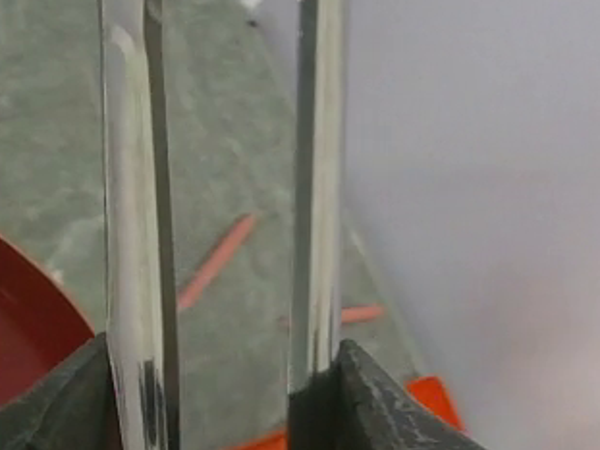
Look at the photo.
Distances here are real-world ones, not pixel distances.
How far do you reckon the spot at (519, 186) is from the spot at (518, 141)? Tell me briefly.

Best guess: 3.8 centimeters.

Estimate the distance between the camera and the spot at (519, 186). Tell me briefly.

Around 73.5 centimeters.

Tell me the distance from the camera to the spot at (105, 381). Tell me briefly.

About 11.8 centimeters.

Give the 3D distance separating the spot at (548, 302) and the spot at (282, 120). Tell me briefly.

Approximately 28.4 centimeters.

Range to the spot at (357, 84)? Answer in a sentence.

The spot at (357, 84) sits about 81.3 centimeters away.

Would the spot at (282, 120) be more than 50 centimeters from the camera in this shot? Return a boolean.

true

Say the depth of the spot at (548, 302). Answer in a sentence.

I'd say 72.9 centimeters.

